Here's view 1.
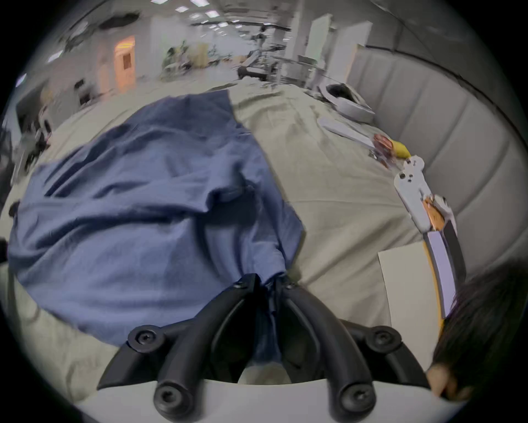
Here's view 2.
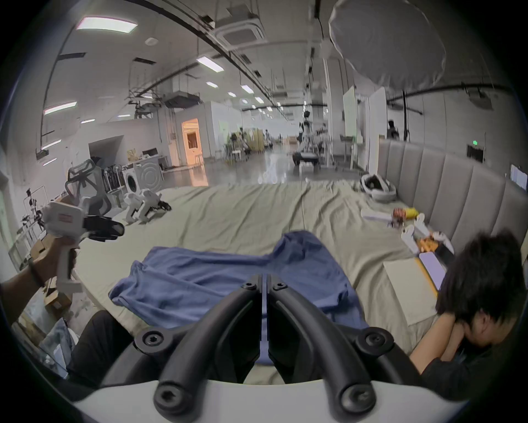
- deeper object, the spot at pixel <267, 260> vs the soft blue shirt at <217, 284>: the spot at pixel <267, 260>
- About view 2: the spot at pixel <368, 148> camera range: 2769 mm
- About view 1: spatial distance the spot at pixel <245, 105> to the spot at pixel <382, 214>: 304 mm
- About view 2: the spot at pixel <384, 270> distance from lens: 336 mm
